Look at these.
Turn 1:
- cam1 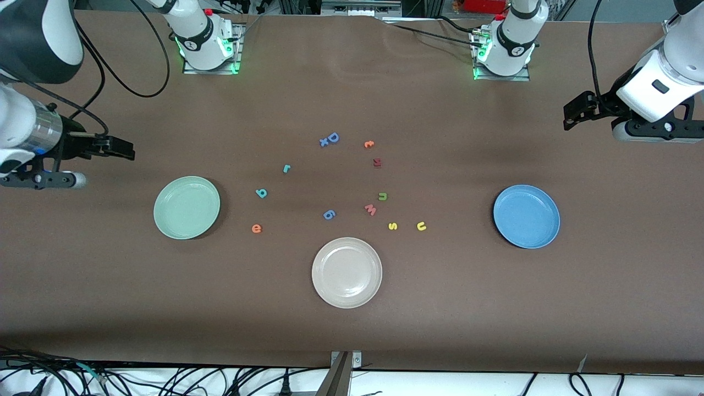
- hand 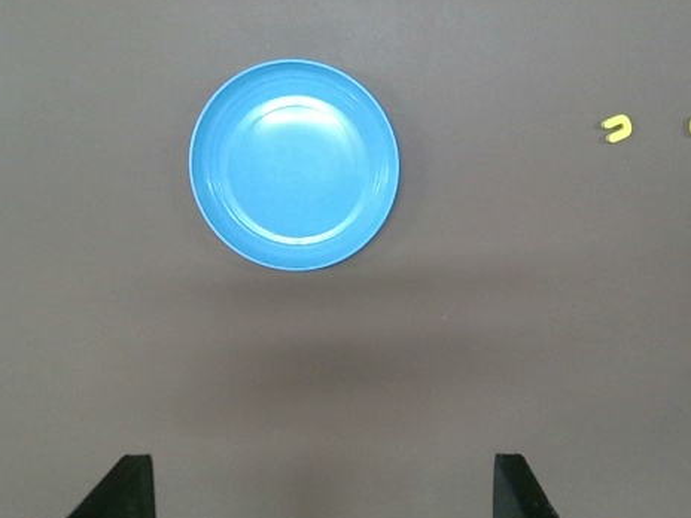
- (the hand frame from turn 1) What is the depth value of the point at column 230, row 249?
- 586 mm
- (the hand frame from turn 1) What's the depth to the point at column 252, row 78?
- 537 mm
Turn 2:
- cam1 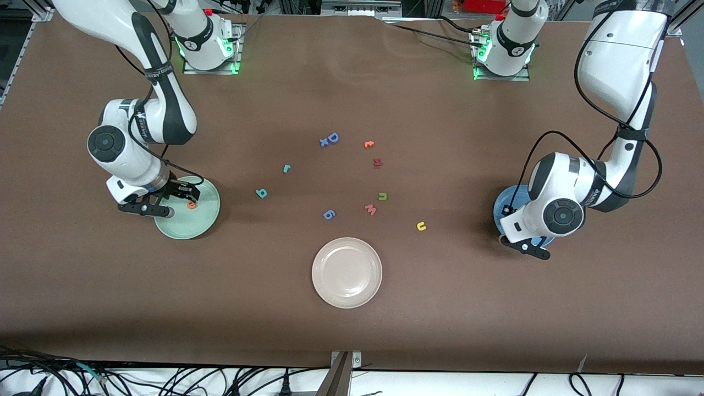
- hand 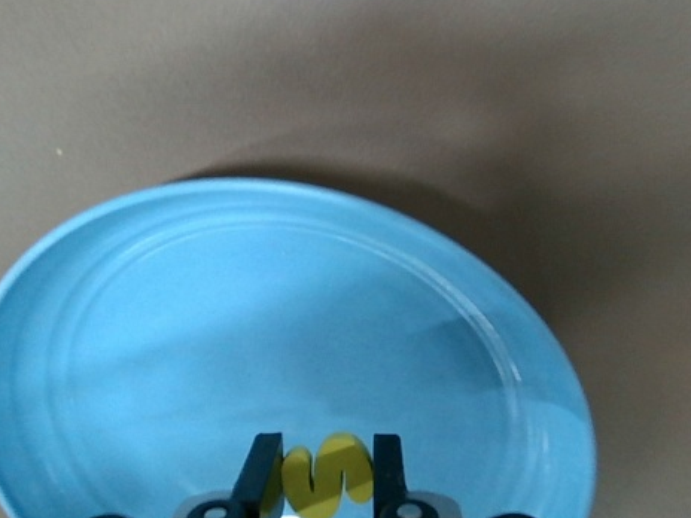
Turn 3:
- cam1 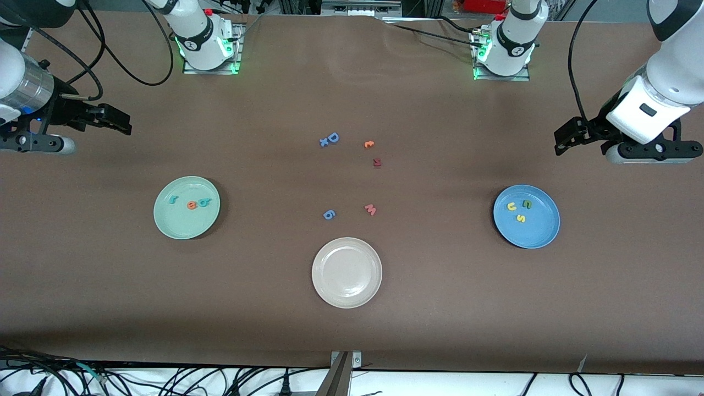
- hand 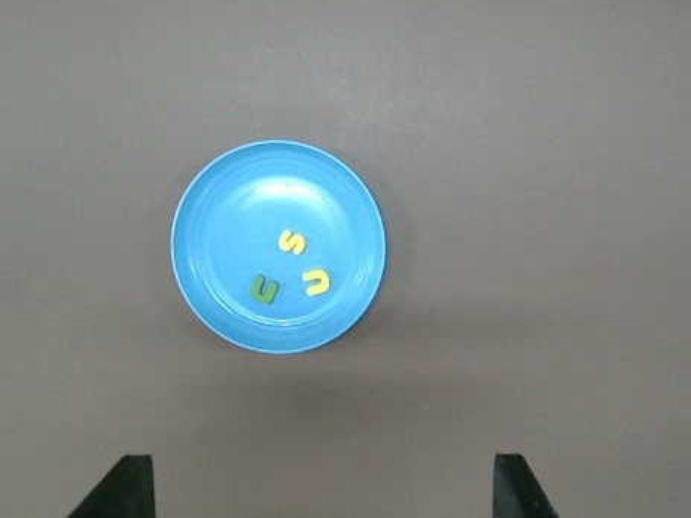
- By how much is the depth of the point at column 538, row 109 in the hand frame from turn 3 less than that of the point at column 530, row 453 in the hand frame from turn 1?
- 84 mm
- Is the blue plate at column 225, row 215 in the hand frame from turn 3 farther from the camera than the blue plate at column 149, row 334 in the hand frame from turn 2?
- Yes
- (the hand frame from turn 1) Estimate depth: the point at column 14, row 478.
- 645 mm
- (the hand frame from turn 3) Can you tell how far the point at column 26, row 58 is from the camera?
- 541 mm
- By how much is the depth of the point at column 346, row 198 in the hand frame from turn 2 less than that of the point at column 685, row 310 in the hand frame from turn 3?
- 417 mm
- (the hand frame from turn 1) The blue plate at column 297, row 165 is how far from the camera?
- 563 mm
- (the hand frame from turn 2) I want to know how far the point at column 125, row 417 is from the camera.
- 207 mm
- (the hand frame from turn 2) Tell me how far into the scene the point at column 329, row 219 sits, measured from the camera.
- 154 mm
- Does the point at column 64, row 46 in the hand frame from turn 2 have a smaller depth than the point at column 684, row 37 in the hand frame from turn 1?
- Yes
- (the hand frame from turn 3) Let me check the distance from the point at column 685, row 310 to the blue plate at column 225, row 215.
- 459 mm
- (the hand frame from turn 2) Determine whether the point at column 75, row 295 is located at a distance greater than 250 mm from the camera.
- No
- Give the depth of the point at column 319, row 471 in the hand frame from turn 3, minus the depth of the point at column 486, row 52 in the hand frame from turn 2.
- 436 mm
